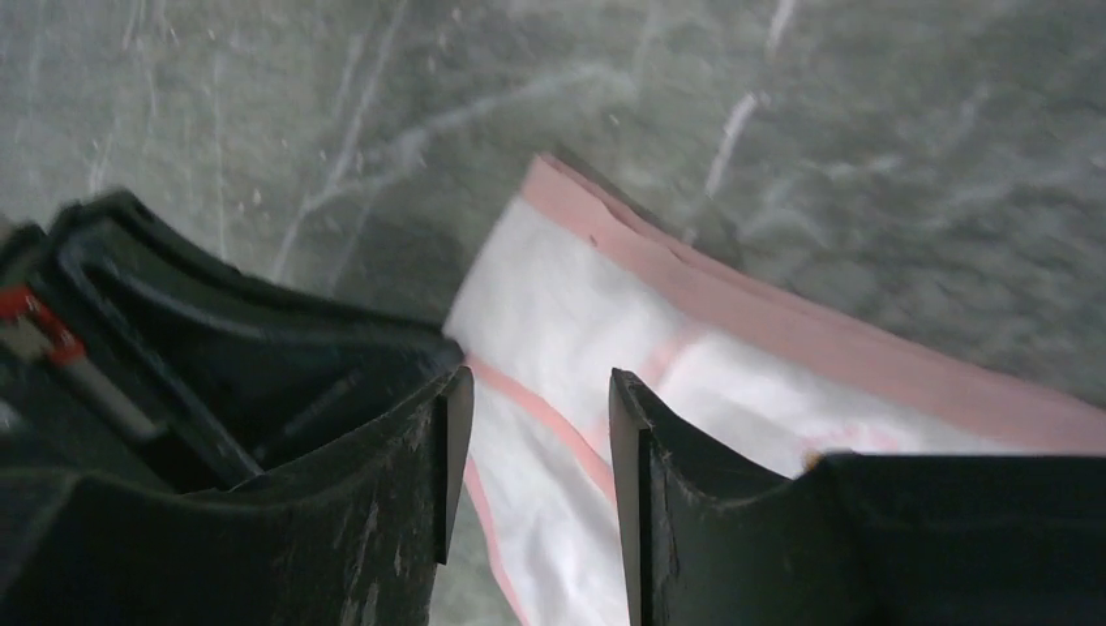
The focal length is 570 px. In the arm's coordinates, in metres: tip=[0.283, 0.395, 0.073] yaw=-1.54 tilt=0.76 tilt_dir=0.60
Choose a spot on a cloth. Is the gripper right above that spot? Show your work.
Cloth: pixel (588, 296)
Going straight down, the gripper lands at: (623, 326)
Error right in the picture: about -0.013 m
Error up in the picture: about 0.009 m
Picture right, in the arm's axes = (cos(yaw), sin(yaw)) = (cos(-1.54), sin(-1.54)) = (0.031, -1.000)
Picture up, in the arm's axes = (-sin(yaw), cos(yaw)) = (1.000, 0.031)
Move = error right * picture right + error up * picture up = -0.013 * (0.031, -1.000) + 0.009 * (1.000, 0.031) = (0.009, 0.013) m
Target = tip + move = (0.283, 0.395) + (0.009, 0.013) = (0.292, 0.408) m
Distance to move = sqrt(0.009^2 + 0.013^2) = 0.016 m
Lined up (within 0.02 m)? 0.016 < 0.02, so yes
